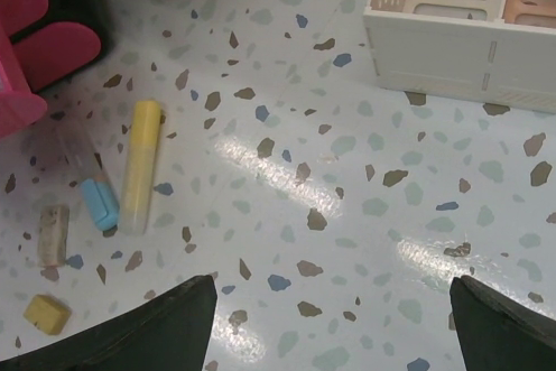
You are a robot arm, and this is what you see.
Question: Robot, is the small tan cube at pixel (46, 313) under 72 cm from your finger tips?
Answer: yes

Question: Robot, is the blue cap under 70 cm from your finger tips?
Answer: yes

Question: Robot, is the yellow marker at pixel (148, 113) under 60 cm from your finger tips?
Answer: yes

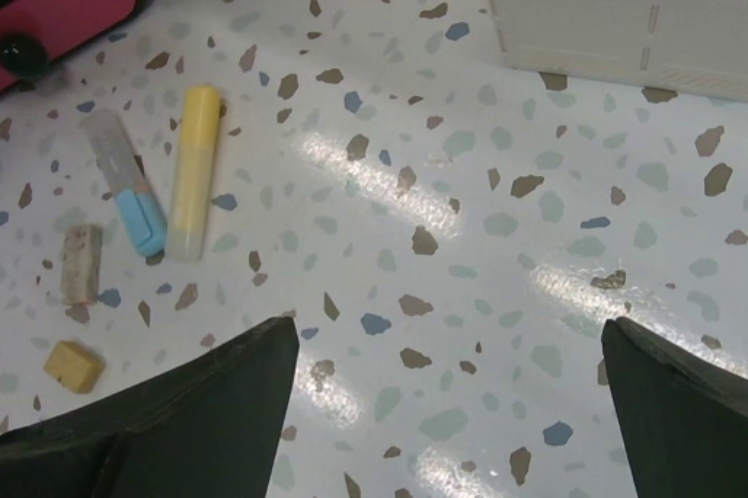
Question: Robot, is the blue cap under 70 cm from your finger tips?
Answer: yes

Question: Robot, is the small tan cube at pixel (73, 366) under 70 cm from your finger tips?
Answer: yes

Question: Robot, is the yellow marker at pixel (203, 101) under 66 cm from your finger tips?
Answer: yes

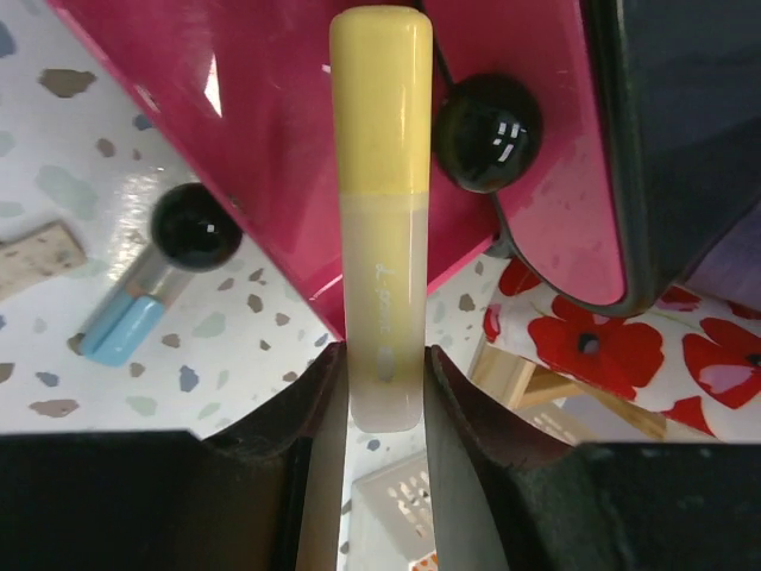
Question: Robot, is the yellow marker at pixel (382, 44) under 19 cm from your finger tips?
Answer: yes

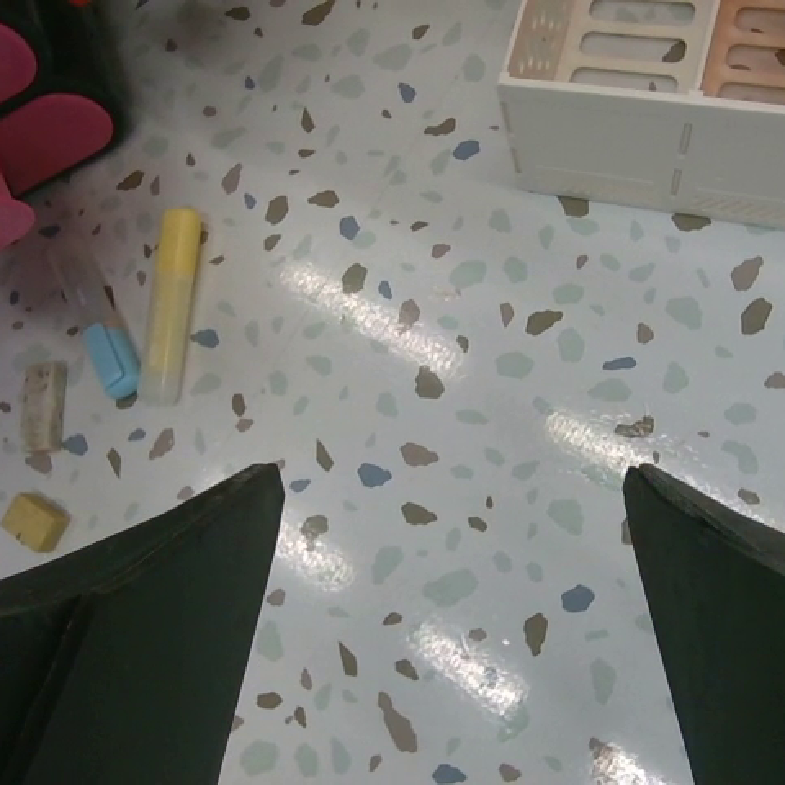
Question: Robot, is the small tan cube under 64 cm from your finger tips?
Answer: yes

